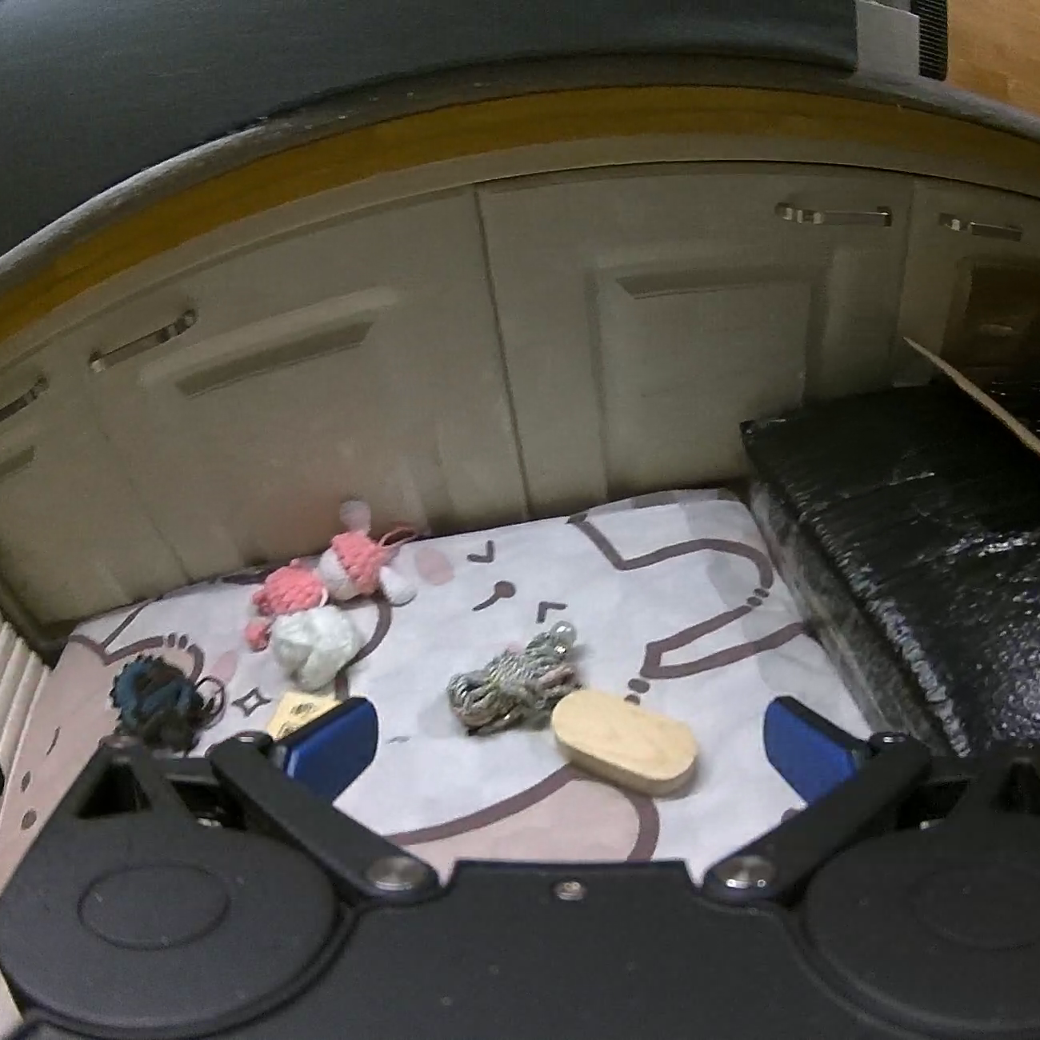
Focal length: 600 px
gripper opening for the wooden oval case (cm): 4.9
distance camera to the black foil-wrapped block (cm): 32.4
